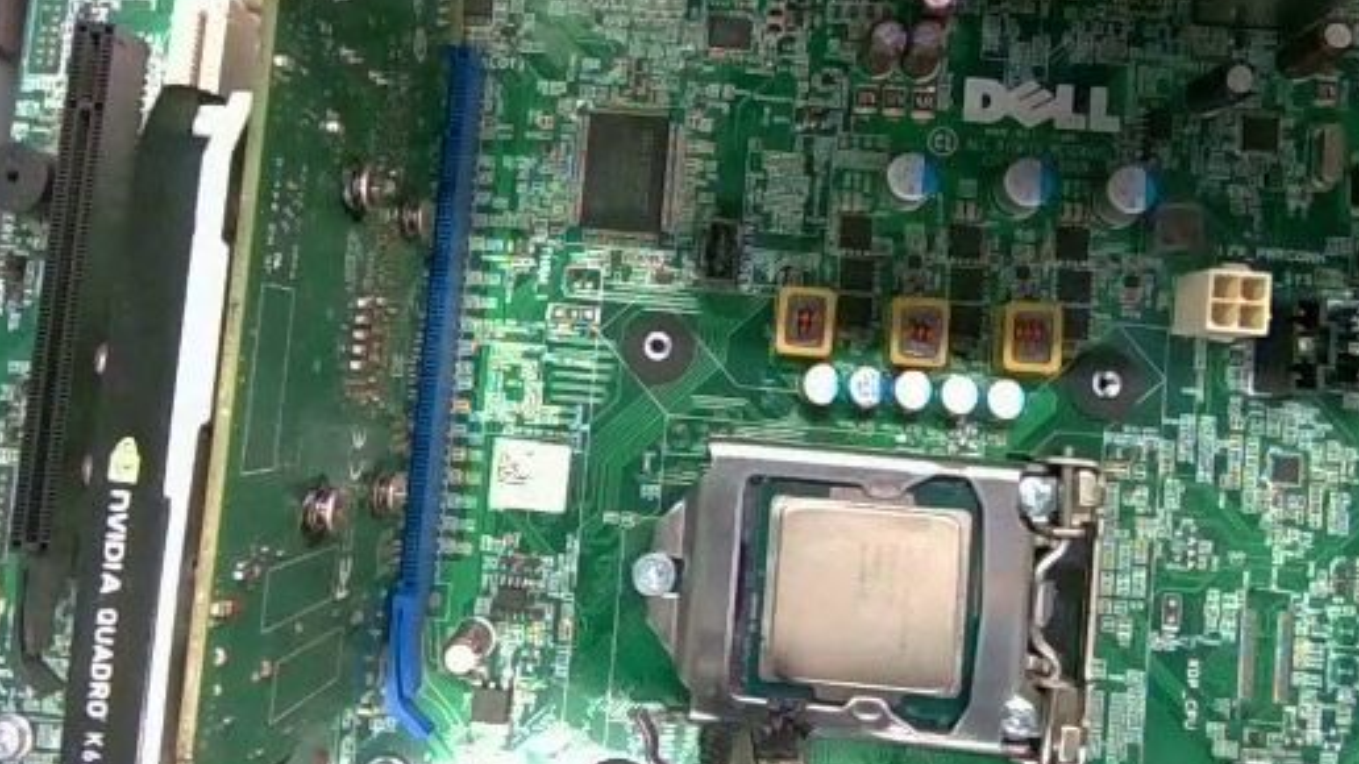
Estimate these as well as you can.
### What does the cpu at (862,591) measure across in centimetres? A rough figure will do.
3

### What depth does the camera see the graphics card at (138,533) at in centimetres? A rough figure will do.
11

